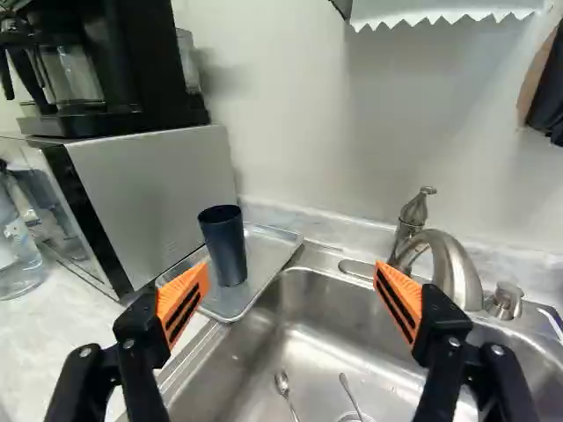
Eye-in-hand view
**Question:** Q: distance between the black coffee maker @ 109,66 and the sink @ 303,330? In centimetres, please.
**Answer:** roughly 70.5 cm

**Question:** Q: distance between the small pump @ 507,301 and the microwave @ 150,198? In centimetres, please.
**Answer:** roughly 70.8 cm

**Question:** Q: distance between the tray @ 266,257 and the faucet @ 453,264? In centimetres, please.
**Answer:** roughly 41.1 cm

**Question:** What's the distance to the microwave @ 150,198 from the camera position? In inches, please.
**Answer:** roughly 16.3 in

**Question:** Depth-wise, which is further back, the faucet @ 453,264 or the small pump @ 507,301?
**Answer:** the small pump

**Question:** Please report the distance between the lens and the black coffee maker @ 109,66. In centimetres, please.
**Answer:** roughly 36.1 cm

